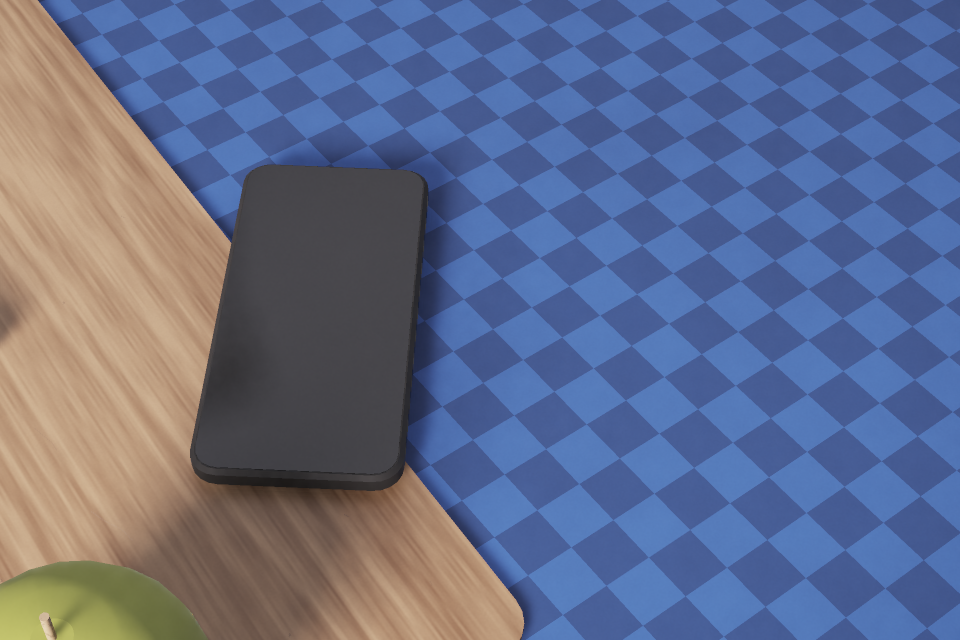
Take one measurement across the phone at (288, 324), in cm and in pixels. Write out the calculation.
True size ≈ 7.0 cm
Endpoints: (216, 318), (415, 336)
Size in the image = √((415 − 216)² + (336 − 318)²) = 200 px
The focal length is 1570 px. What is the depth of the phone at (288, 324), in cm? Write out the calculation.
Depth = focal length × true size / size in the image = 1570 × 7.0 / 200 = 55.0 cm
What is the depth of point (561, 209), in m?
0.600
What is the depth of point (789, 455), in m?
0.526
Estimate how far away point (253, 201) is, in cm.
58.5
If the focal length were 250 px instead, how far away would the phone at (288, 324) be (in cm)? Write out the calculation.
Depth = focal length × true size / size in the image = 250 × 7.0 / 200 = 8.8 cm
